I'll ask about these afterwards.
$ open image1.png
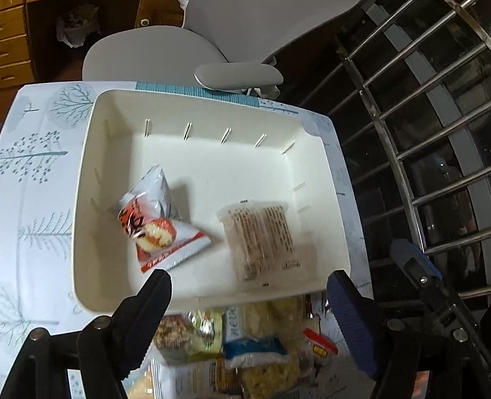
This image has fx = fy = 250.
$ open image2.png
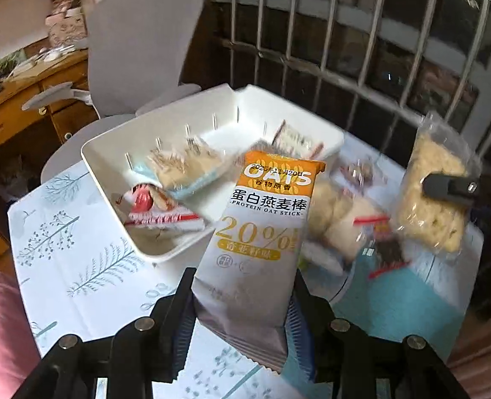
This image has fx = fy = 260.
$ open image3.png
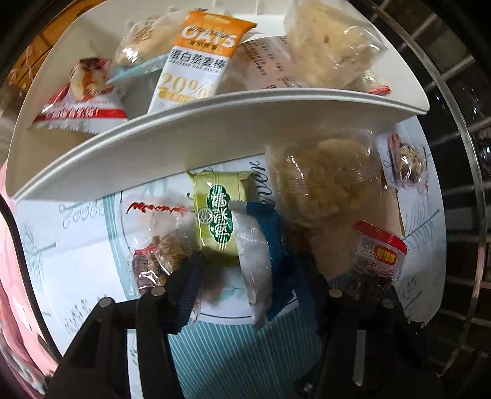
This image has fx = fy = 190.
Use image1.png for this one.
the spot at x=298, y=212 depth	16 inches.
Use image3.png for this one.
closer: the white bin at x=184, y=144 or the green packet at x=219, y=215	The white bin.
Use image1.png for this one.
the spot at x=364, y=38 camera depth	22 inches.
